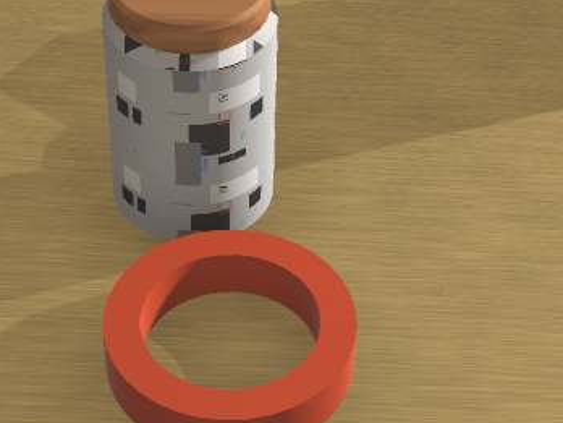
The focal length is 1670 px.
Measured point to point, the jar at column 191, row 83 and the surface at column 554, row 401 are 20.4 cm apart.
The z-distance from the camera to the surface at column 419, row 140 is 82.5 cm.
The picture puts the surface at column 366, row 177 at a depth of 80.5 cm.
The jar at column 191, row 83 has a depth from the camera of 69.6 cm.
